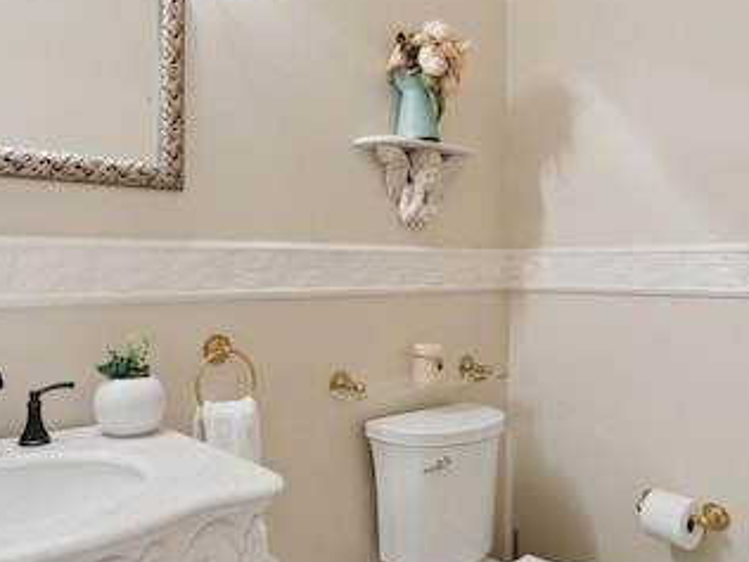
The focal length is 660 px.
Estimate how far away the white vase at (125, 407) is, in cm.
113.0
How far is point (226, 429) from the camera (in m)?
1.28
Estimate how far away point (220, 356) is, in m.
1.38
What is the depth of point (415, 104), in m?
1.71
